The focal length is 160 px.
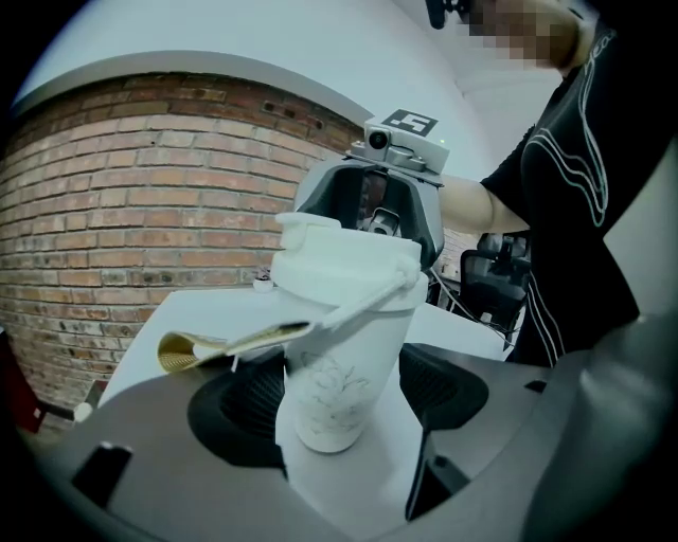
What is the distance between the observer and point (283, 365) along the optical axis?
77 millimetres

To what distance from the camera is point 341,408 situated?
0.070 metres

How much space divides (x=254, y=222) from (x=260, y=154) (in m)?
0.224

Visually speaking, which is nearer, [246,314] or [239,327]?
[239,327]

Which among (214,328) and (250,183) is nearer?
(214,328)

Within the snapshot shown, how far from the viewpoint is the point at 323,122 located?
18.92 inches

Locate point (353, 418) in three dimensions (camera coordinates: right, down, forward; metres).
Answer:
(0.008, 0.088, 0.074)

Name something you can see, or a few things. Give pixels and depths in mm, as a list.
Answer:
- bottle (342, 340): 58 mm

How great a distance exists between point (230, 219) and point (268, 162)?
0.218 meters

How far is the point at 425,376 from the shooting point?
6.0 centimetres

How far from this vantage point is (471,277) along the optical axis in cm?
87.0

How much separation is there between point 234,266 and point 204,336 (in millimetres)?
268

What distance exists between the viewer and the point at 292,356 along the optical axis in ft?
0.229

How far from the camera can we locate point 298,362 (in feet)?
0.224

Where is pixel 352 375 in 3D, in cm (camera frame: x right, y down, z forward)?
(0.6, 4.7, 6.3)

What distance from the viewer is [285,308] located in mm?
63

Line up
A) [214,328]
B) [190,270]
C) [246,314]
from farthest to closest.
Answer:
[190,270], [246,314], [214,328]

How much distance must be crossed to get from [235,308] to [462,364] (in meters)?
0.430
